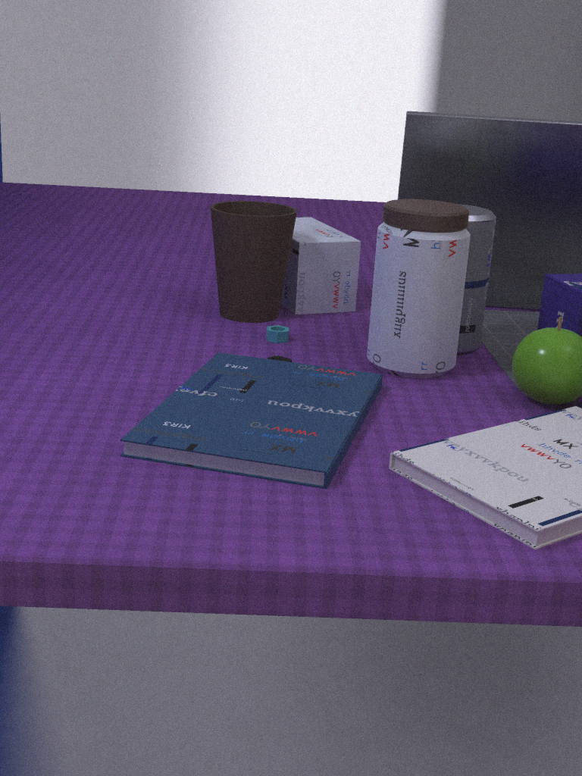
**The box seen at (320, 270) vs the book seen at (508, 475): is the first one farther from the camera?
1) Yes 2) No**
1

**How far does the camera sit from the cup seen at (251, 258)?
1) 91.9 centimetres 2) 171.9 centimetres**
1

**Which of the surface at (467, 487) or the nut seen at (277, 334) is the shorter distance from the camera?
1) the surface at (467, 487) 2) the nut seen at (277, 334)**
1

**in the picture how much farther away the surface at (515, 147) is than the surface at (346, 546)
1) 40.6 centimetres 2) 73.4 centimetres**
1

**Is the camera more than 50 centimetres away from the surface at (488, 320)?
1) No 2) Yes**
2

